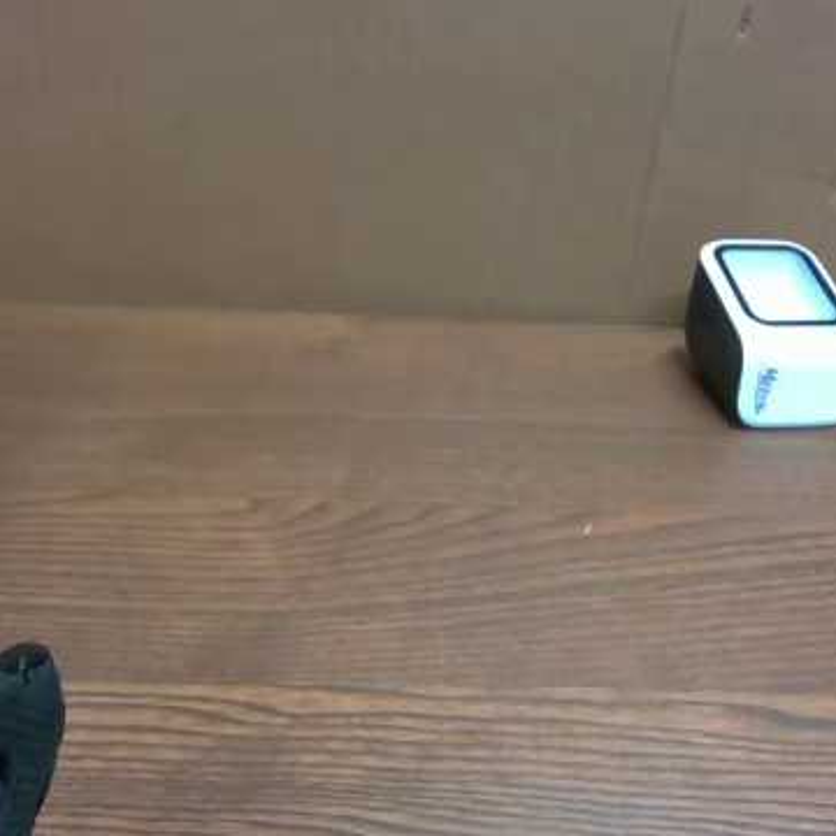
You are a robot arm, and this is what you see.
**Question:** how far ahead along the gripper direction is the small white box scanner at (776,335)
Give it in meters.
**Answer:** 0.377 meters

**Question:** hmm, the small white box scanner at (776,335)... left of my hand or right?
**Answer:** right

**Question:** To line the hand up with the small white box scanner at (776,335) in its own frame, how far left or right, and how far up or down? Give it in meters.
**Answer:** right by 0.207 meters, then down by 0.088 meters

